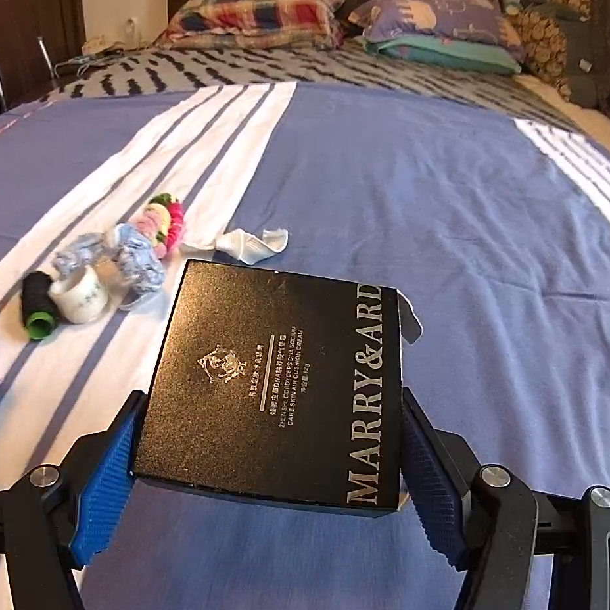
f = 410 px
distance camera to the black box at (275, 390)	10.9 cm.
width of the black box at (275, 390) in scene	7.0 cm.
